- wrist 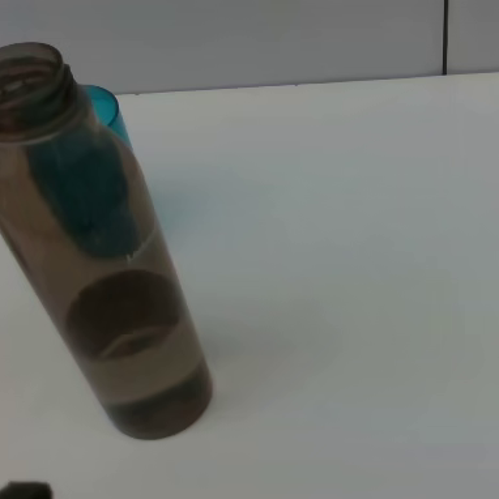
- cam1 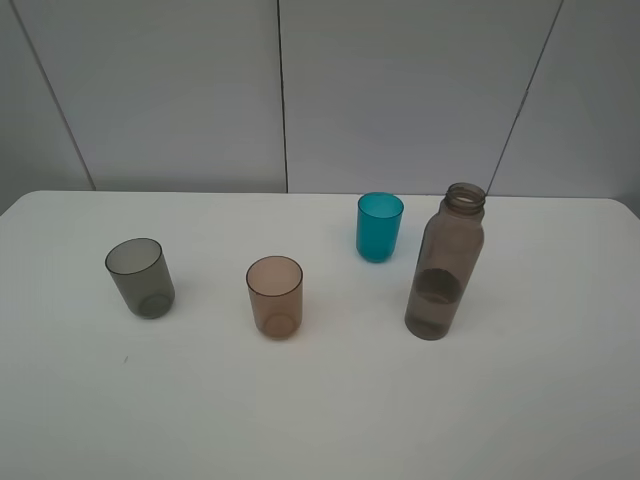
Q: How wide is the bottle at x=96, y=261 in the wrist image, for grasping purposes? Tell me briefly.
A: The breadth of the bottle at x=96, y=261 in the wrist image is about 0.058 m.
